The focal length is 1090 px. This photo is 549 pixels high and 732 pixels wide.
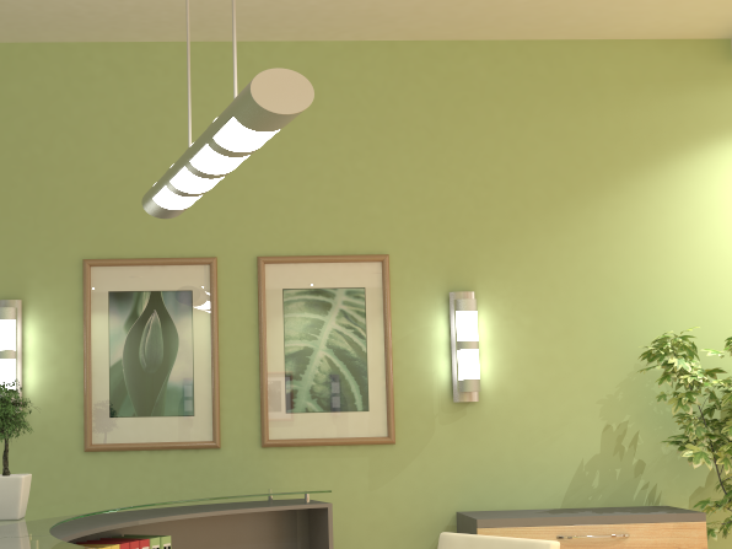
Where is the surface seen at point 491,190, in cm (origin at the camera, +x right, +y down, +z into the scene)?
(67, -45, 594)

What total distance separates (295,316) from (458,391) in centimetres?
93

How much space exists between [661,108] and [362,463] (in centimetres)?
253

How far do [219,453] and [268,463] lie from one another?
259mm

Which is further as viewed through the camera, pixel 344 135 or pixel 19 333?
pixel 344 135

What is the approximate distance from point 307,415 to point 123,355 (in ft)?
3.30

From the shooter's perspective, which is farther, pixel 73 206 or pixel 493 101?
pixel 493 101

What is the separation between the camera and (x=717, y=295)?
19.8 feet

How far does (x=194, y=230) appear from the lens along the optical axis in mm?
5697

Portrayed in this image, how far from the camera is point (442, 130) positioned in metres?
5.95

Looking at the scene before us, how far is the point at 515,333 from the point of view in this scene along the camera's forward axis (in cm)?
585

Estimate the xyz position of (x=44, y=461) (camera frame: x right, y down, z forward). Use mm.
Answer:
(-1640, 954, 5432)

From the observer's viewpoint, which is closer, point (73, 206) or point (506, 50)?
point (73, 206)

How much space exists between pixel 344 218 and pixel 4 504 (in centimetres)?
264

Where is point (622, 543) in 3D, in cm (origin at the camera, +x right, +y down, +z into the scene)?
(122, 129, 528)

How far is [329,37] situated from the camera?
5.88 m

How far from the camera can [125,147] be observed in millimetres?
5709

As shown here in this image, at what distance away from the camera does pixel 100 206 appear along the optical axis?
5647mm

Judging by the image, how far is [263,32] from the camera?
18.9ft

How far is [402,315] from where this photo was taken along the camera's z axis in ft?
19.0

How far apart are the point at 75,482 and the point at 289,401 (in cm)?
117
